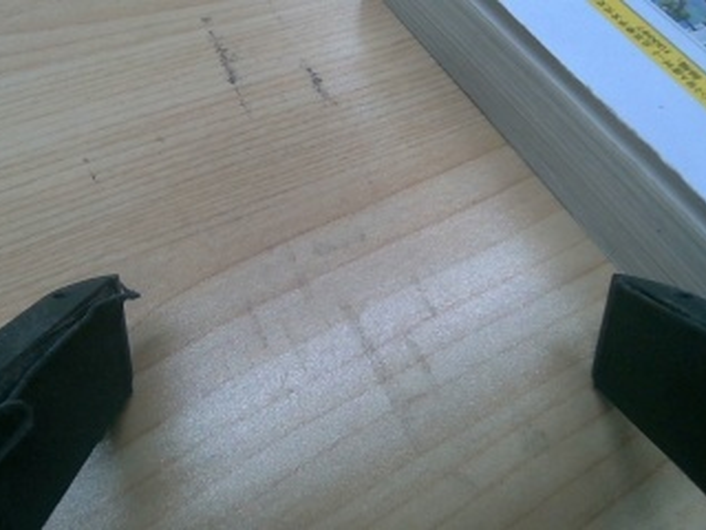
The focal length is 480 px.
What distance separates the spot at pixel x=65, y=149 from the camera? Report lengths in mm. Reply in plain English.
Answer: The spot at pixel x=65, y=149 sits 118 mm from the camera.
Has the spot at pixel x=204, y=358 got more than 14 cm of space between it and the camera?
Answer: nope
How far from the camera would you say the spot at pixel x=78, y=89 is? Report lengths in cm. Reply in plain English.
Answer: Along the camera's viewing axis, the spot at pixel x=78, y=89 is 12.7 cm out.
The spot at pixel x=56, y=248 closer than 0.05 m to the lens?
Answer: nope
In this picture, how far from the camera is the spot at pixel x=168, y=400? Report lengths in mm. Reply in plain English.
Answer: The spot at pixel x=168, y=400 lies at roughly 93 mm from the camera.
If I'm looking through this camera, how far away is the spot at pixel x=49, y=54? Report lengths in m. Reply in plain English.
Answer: The spot at pixel x=49, y=54 has a depth from the camera of 0.132 m.
